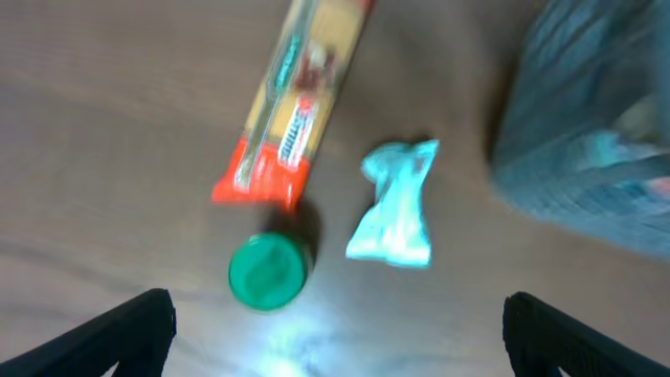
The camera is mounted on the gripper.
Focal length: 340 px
From the camera's view, to reach the light blue packet @ column 389, row 240, which way must the green-lidded jar @ column 270, row 263 travel horizontally?
Answer:
Right
In the direction the gripper is pointing, would moving 91mm take the fingertips beyond the light blue packet @ column 389, row 240?
Answer:
No
